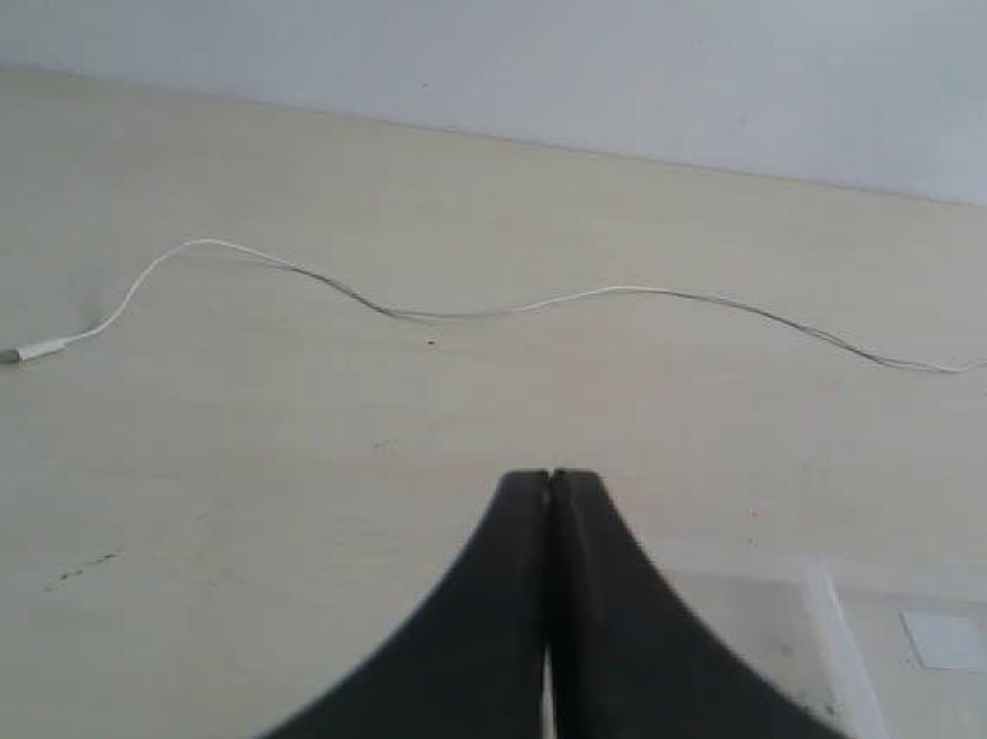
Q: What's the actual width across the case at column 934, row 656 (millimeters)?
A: 31 millimeters
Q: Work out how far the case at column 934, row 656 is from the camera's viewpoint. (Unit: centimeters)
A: 33.4 centimeters
